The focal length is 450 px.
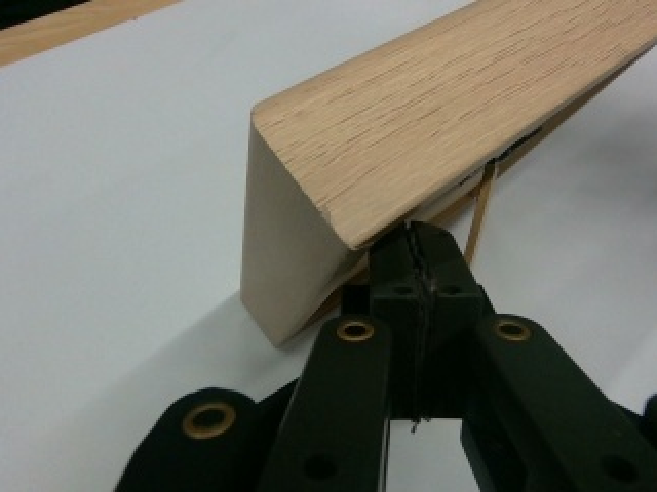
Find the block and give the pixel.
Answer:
[465,113]

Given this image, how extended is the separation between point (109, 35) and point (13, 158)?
0.126 metres

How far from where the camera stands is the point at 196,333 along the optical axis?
181mm

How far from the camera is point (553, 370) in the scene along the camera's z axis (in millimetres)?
60

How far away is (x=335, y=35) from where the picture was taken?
312mm

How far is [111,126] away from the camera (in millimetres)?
262

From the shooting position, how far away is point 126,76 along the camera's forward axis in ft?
0.955

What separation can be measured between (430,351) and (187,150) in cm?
20.5

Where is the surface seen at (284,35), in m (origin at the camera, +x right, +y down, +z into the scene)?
(-0.030, -0.147, 0.314)

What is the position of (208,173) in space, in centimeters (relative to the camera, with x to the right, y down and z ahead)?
(-6.1, -3.7, 23.5)

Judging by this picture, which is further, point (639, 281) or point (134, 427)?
point (639, 281)

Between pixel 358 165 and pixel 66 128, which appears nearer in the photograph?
pixel 358 165

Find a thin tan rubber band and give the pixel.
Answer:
(479, 210)

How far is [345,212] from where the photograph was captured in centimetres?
7.1

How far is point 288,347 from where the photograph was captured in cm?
17.5

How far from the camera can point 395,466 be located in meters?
0.146

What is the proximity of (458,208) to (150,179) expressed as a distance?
0.155m

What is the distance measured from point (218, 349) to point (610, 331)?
0.155 meters

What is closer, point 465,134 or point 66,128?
point 465,134
